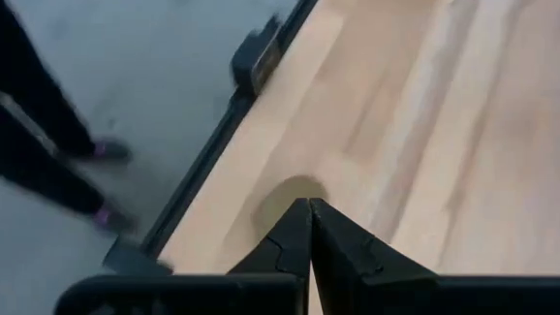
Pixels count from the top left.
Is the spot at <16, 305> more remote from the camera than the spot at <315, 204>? Yes
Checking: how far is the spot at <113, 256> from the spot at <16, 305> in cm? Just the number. 113.6
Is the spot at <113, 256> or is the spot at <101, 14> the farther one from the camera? spot at <101, 14>
